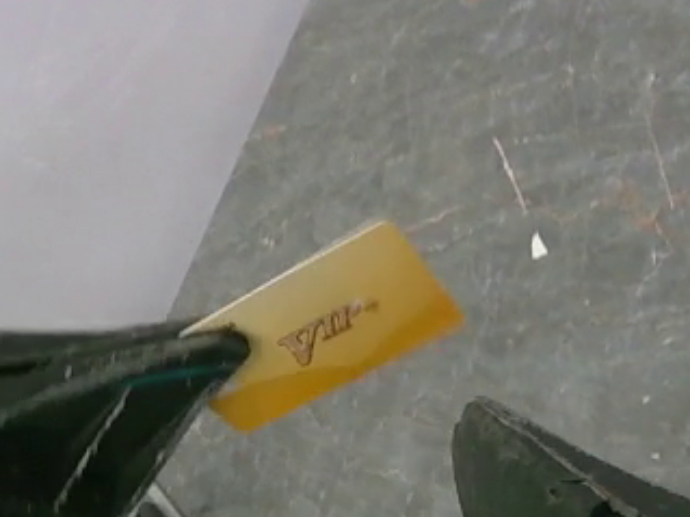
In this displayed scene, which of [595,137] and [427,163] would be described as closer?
[595,137]

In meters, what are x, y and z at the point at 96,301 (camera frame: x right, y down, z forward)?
(-0.255, 0.044, 0.845)

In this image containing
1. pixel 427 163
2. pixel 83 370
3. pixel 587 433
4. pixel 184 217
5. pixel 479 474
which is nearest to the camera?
pixel 479 474

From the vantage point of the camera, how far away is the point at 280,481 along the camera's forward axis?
568 millimetres

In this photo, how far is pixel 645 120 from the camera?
1.487 feet

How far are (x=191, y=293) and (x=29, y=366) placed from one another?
21.71 inches

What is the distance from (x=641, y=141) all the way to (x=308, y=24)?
440 millimetres

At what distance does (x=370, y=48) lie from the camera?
70.5 centimetres

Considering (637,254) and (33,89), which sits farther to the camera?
(33,89)

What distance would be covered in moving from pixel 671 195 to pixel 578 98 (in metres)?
0.097

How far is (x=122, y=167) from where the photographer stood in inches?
32.91

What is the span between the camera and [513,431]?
0.126 metres

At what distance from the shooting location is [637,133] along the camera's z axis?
1.491 feet

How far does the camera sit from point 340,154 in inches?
26.58

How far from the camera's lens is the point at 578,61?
0.508 metres

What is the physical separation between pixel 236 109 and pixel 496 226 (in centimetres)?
45.0

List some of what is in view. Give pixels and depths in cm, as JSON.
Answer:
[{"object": "gold card", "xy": [325, 325], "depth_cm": 25.5}]

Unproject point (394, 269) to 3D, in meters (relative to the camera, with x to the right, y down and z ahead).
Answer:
(0.014, 0.003, 0.249)
